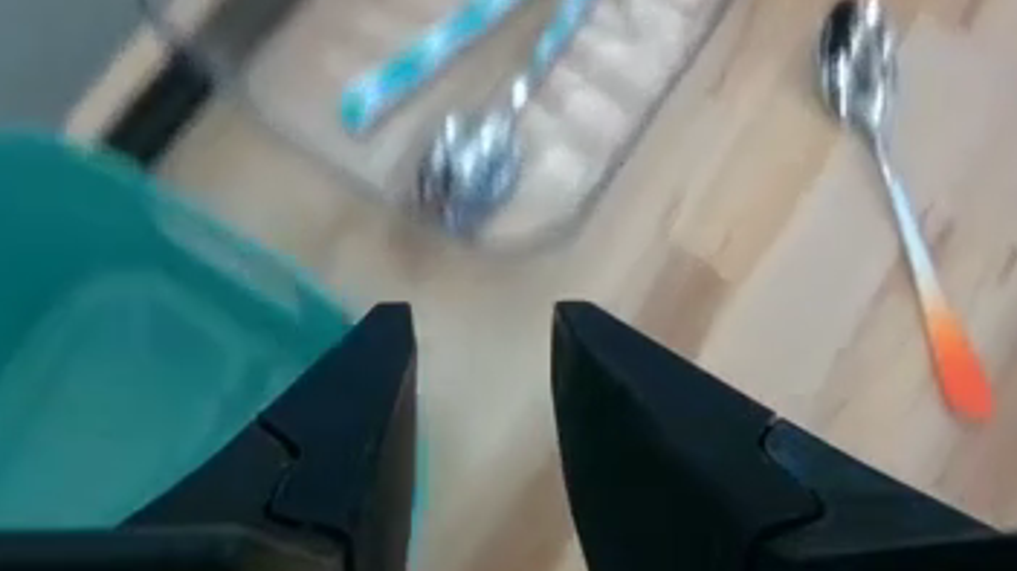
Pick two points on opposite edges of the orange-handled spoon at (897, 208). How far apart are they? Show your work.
Actual size ≈ 16.7 cm
Opposite edges: (840, 0), (953, 413)
Size in pixels = √((953 - 840)² + (413 - 0)²) = 428 px
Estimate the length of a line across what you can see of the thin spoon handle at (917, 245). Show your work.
Actual size ≈ 11.2 cm
Opposite edges: (884, 145), (977, 422)
Size in pixels = √((977 - 884)² + (422 - 145)²) = 292 px
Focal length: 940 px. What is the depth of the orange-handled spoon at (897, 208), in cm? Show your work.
Depth = focal length × actual size / size in pixels = 940 × 16.7 / 428 = 36.7 cm
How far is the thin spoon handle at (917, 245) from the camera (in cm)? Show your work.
Depth = focal length × actual size / size in pixels = 940 × 11.2 / 292 = 36.1 cm
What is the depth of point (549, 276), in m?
0.378
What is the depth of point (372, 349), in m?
0.092
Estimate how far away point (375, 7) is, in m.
0.413
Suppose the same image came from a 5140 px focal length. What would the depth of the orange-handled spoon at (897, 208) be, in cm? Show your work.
Depth = focal length × actual size / size in pixels = 5140 × 16.7 / 428 = 200.6 cm
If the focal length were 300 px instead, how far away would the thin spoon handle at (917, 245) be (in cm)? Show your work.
Depth = focal length × actual size / size in pixels = 300 × 11.2 / 292 = 11.5 cm
